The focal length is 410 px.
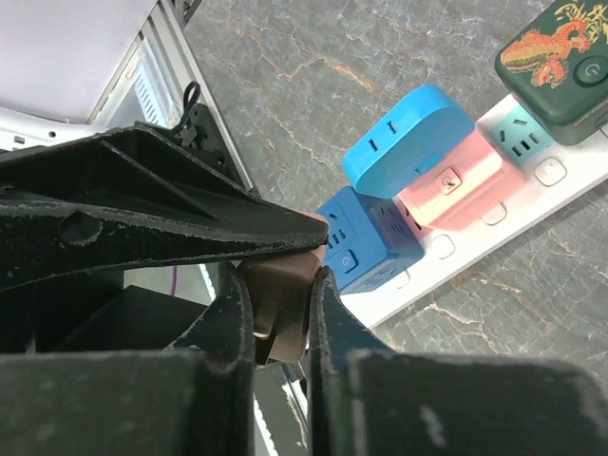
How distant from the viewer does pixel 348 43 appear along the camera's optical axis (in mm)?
396

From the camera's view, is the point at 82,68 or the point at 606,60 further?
the point at 82,68

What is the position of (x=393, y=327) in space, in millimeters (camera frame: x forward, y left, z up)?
(356, -77, -86)

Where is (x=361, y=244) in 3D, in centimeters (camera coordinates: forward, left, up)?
(27.7, -3.8, -1.1)

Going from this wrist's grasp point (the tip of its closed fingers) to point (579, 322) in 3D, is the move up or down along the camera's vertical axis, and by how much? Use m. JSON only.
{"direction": "down", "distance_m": 0.045}

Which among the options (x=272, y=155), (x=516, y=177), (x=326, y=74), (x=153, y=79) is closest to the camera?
(x=516, y=177)

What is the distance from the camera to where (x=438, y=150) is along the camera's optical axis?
228 millimetres

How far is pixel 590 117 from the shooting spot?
217 millimetres

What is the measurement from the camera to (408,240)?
0.300m

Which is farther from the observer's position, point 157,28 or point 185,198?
point 157,28

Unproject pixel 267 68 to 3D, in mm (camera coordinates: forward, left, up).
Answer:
(460, 41, 179)

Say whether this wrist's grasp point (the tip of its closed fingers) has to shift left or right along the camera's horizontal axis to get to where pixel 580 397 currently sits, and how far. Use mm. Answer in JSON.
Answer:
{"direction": "right", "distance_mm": 28}

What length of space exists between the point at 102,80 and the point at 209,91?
10.73 inches

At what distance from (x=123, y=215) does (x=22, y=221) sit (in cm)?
2.2

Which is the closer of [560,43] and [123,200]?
[123,200]

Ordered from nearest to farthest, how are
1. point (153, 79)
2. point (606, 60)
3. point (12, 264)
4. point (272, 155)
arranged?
point (12, 264), point (606, 60), point (272, 155), point (153, 79)

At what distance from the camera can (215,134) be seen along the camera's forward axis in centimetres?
49.9

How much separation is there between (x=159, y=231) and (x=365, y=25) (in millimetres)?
350

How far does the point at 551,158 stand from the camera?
263 mm

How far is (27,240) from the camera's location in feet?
0.281

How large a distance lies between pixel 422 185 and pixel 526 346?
146mm

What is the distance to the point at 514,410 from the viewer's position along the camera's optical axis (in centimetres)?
3.2

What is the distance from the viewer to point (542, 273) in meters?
0.290

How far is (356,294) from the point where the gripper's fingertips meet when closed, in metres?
0.207

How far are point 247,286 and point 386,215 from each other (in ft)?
0.622

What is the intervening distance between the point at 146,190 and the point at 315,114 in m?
0.311

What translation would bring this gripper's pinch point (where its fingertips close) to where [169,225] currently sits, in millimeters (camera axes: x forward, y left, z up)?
(-40, 30, 18)
